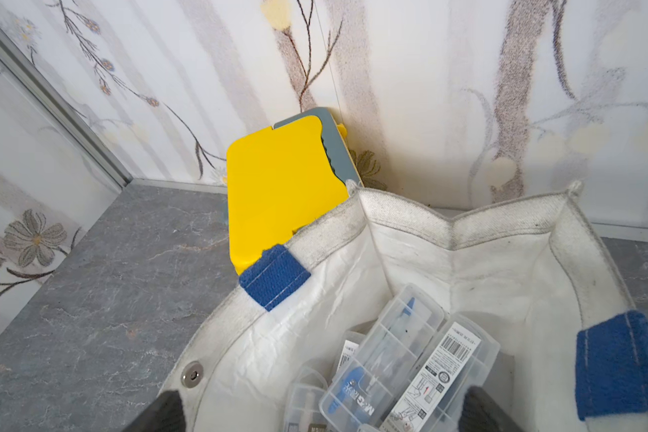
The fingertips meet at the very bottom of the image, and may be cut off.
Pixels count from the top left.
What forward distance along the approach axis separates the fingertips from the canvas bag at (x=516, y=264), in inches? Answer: 5.1in.
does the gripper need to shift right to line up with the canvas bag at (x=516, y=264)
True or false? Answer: True.
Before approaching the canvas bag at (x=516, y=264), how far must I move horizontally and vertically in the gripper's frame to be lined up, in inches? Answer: Right: 5.2in, down: 1.5in.
